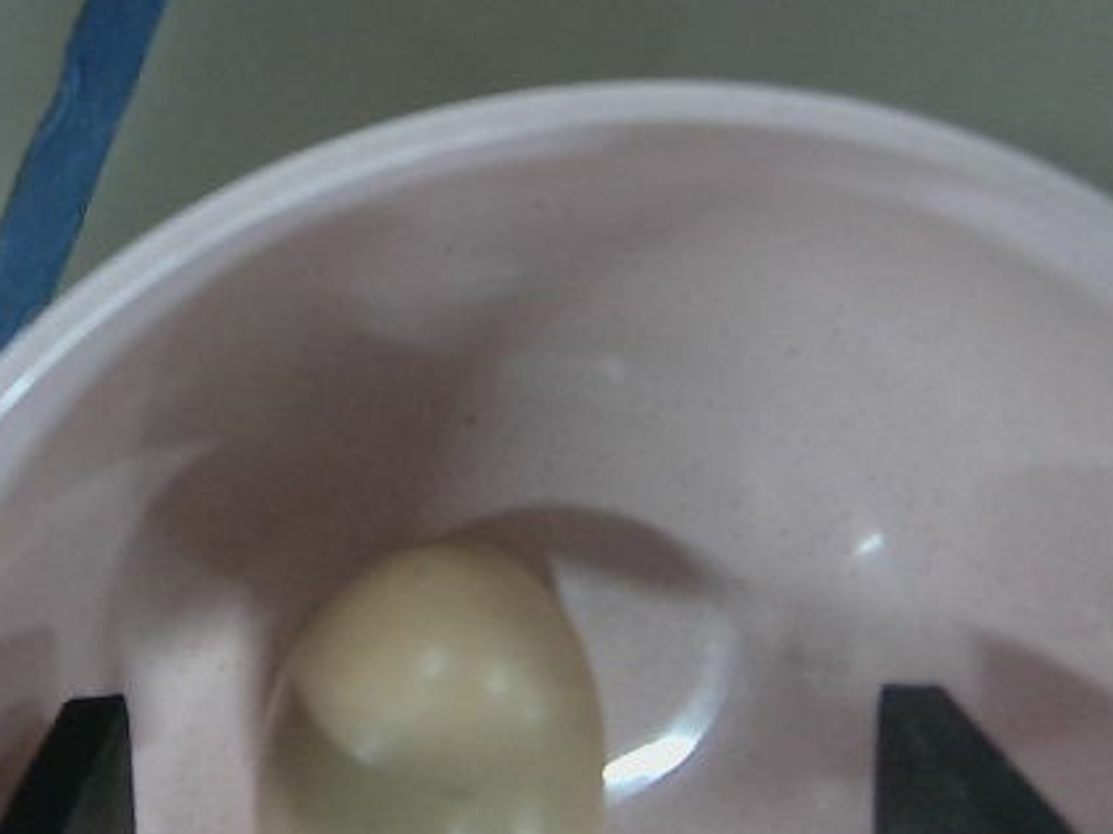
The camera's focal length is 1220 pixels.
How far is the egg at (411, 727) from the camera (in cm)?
15.6
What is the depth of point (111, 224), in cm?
16.3
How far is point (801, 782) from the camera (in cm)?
16.9
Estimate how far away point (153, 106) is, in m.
0.162
